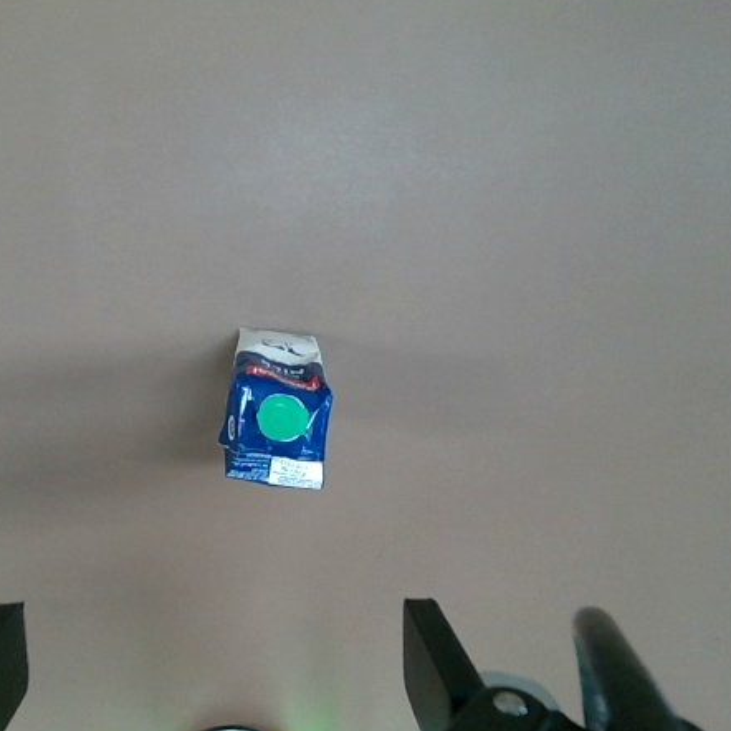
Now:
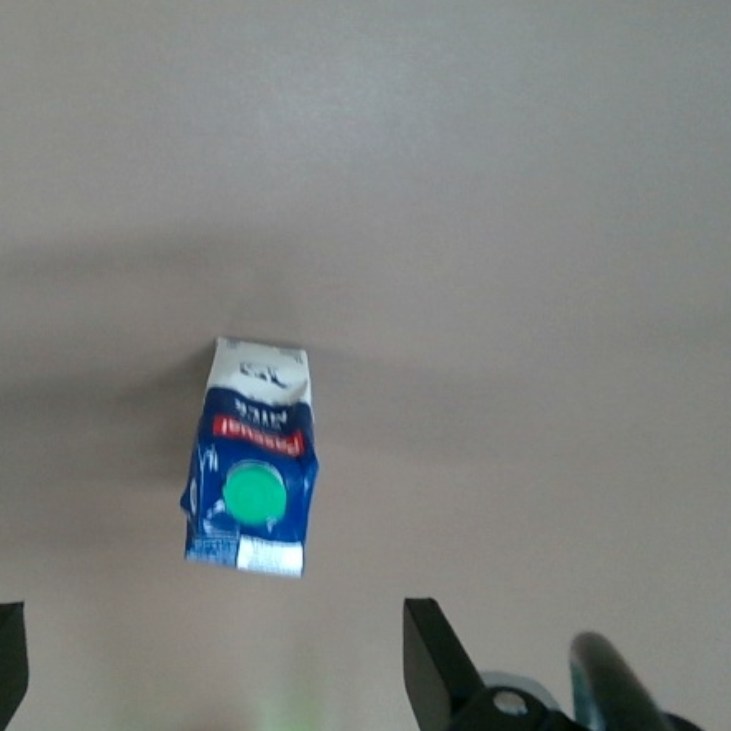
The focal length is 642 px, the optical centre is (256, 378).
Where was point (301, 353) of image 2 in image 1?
[311, 337]
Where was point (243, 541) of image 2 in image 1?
[274, 461]
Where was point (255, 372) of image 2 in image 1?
[275, 345]
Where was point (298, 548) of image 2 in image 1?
[319, 465]
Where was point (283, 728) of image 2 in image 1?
[304, 701]
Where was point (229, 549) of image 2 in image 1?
[262, 468]
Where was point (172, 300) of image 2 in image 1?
[201, 297]
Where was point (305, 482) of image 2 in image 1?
[323, 408]
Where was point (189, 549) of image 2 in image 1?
[229, 471]
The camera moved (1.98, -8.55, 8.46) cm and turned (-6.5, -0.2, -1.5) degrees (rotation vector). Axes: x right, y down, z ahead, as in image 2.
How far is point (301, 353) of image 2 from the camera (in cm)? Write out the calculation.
In image 1: (311, 337)
Lens distortion: small
Corrected for the turn = (311, 337) rotated by (6.5, 0.2, 1.5) degrees = (316, 265)
Shift in y = 265 - 353 = -88 px
Pixels from centre = 265 - 378 = -113 px
Depth = (focal length × move down - pixels from centre × move ahead) / shift = (642 × (-8.55) - (-113) × 8.46) / (-88) = (-5489.1 - (-955.98)) / (-88) = -4533.12 / (-88) = 51.5 cm
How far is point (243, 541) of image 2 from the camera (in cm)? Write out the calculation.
In image 1: (274, 461)
Lens distortion: small
Corrected for the turn = (274, 461) rotated by (6.5, 0.2, 1.5) degrees = (275, 388)
Shift in y = 388 - 541 = -153 px
Pixels from centre = 388 - 378 = 10 px
Depth = (focal length × move down - pixels from centre × move ahead) / shift = (642 × (-8.55) - 10 × 8.46) / (-153) = (-5489.1 - 84.6) / (-153) = -5573.7 / (-153) = 36.4 cm
